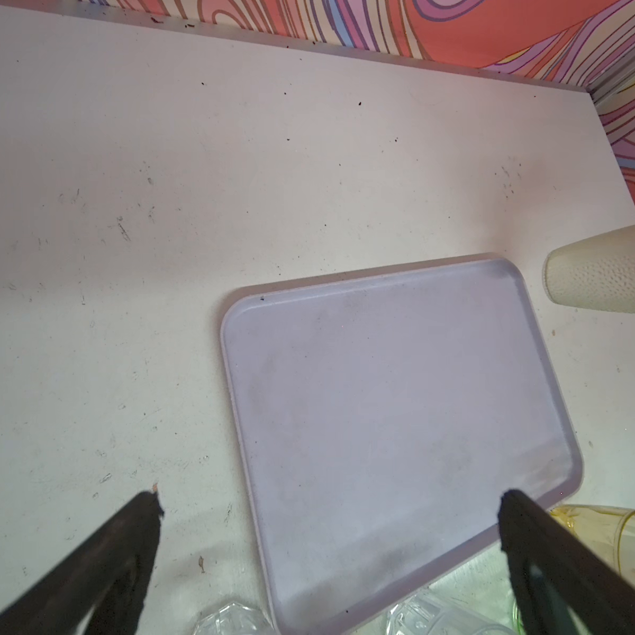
Input: Is 20 centimeters more than the distance from the fingertips to the lilac tray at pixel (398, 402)?
Output: no
